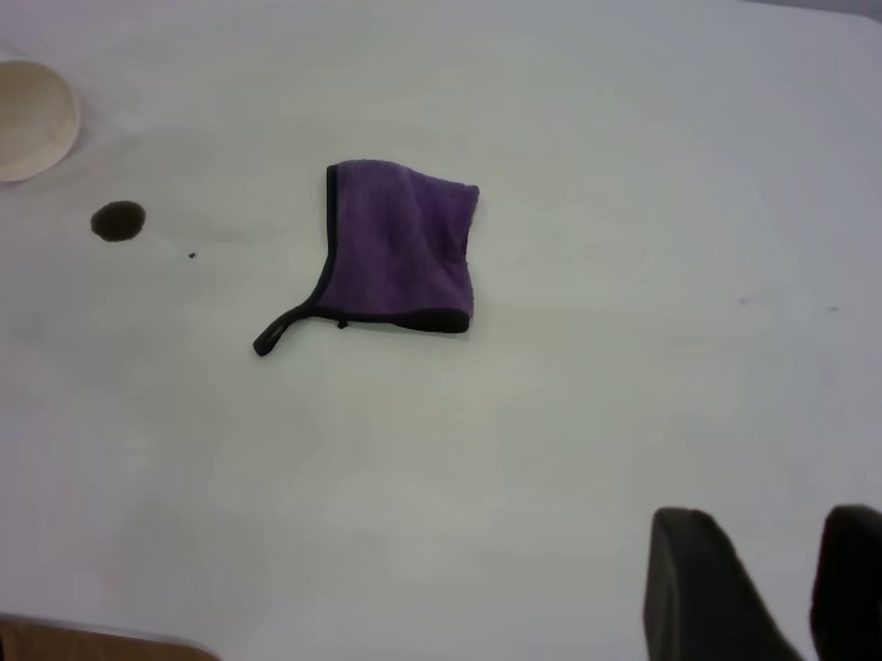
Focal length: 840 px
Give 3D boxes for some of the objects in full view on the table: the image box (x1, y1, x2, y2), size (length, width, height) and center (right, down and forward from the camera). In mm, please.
- purple cloth: [254, 160, 480, 355]; [144, 134, 17]; [-45, -53, 568] mm

